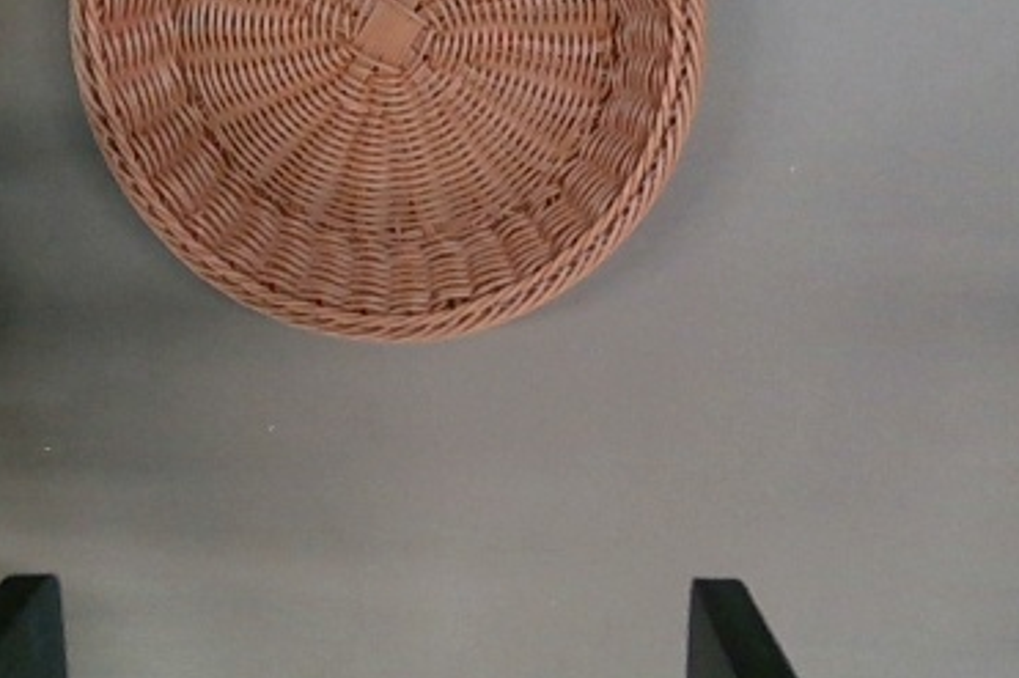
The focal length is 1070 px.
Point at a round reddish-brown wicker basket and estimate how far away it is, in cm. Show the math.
Pixel: (391, 6)
Edge pixels: (72, 16), (701, 16)
Size in the image = 701 − 72 = 629 px
Actual size ≈ 29.1 cm
Distance from the camera = focal length × actual size / size in the image = 1070 × 29.1 / 629 = 49.5 cm
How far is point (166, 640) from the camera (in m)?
0.662
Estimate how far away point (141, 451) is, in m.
0.623
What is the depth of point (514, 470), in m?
0.612
